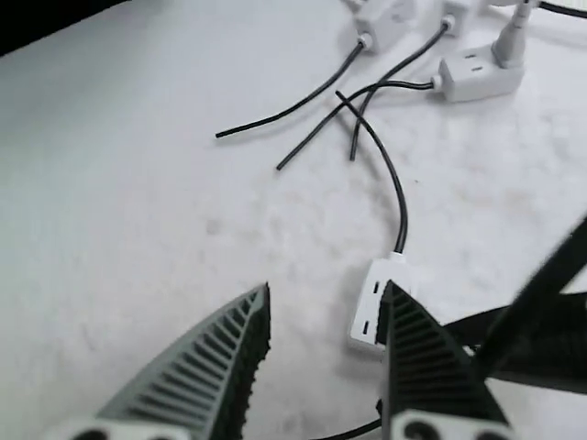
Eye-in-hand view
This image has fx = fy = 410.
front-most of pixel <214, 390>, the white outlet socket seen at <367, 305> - Pixel <214, 390>.
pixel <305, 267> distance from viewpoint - 251 mm.
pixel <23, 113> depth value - 367 mm.
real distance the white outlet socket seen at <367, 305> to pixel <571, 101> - 192 mm.
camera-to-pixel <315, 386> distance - 220 mm.
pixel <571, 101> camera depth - 267 mm.
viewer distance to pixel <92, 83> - 366 mm.
